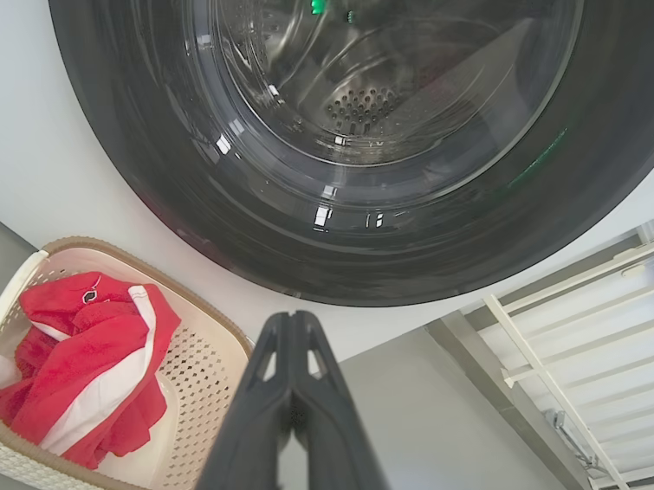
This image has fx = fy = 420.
viewer distance to the perforated steel drum at pixel (360, 109):
42.9 centimetres
depth reading for the surface at (513, 172):
39.1 centimetres
distance from the surface at (451, 473) to the perforated steel drum at pixel (360, 109):
113.4 centimetres
foreground pick, the surface at (132, 286) vs the surface at (451, 473):
The surface at (132, 286)
distance between the surface at (546, 189) and the surface at (281, 119):
25.2 centimetres
